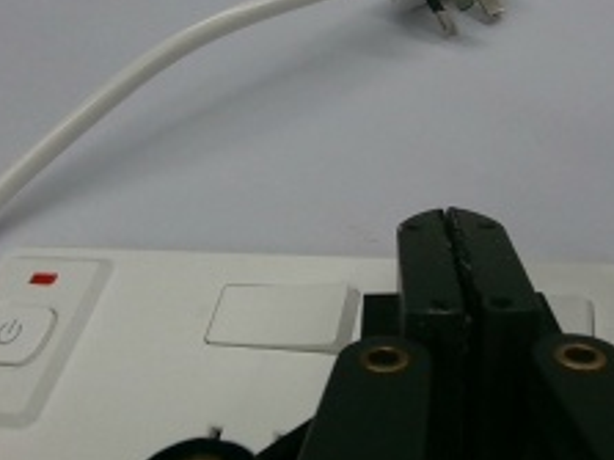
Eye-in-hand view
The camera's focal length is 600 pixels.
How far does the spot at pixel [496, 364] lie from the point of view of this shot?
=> That's 7.2 centimetres.
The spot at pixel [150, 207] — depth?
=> About 18.8 centimetres.
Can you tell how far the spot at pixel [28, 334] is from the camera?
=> Depth: 13.4 centimetres.
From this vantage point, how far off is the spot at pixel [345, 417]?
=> Approximately 6.1 centimetres.
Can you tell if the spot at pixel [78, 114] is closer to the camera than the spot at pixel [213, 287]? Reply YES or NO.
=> NO
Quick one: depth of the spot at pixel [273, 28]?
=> Depth: 23.3 centimetres.
